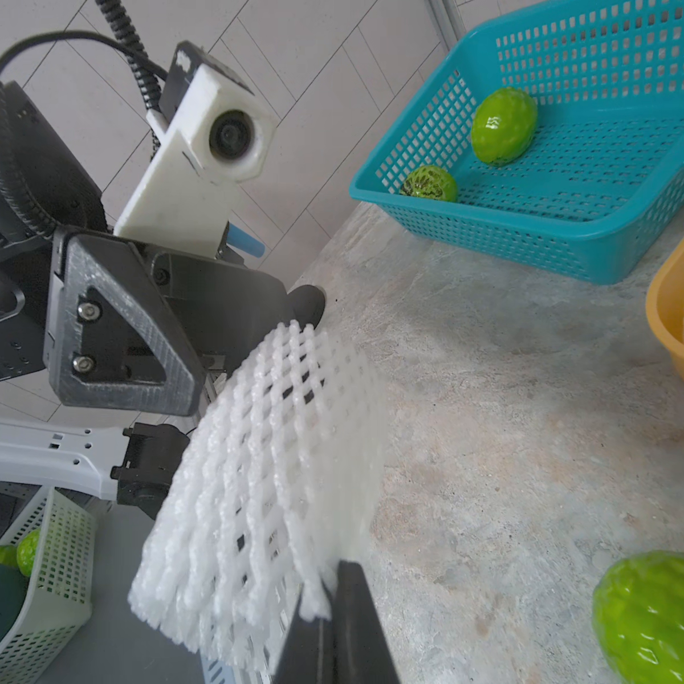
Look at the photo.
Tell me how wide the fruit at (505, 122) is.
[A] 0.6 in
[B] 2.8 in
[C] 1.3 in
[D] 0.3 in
[B] 2.8 in

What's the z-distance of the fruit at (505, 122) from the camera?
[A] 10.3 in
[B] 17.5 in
[B] 17.5 in

